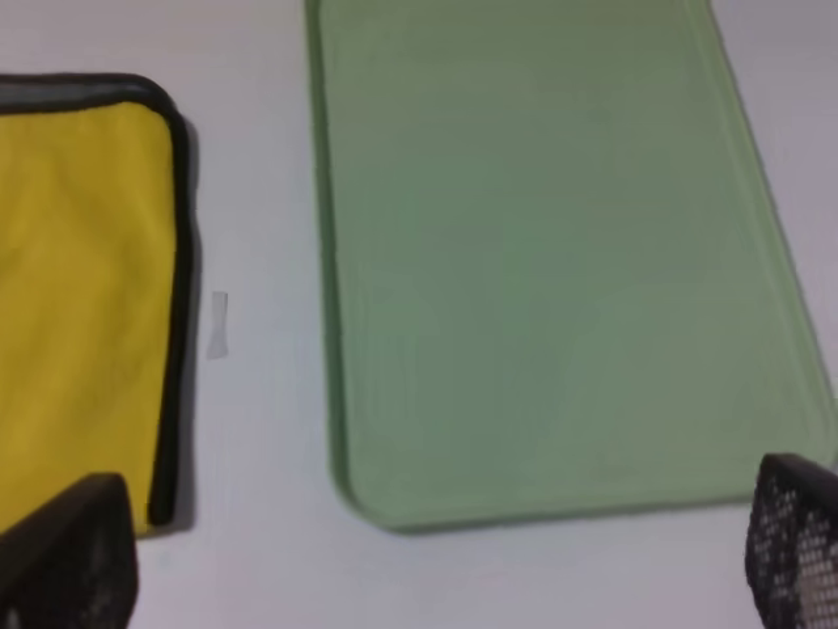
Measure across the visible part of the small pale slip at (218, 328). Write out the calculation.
True span ≈ 3.9 cm
Edge pixels: (218, 291), (218, 358)
Apparent span = 358 − 291 = 67 px
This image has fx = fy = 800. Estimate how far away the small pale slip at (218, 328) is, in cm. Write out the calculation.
Depth = focal length × true span ÷ apparent span = 800 × 3.9 ÷ 67 = 46.6 cm
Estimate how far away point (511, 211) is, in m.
0.467
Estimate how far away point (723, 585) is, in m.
0.393
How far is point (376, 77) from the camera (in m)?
0.503
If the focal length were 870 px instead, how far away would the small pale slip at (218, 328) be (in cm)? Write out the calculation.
Depth = focal length × true span ÷ apparent span = 870 × 3.9 ÷ 67 = 50.6 cm
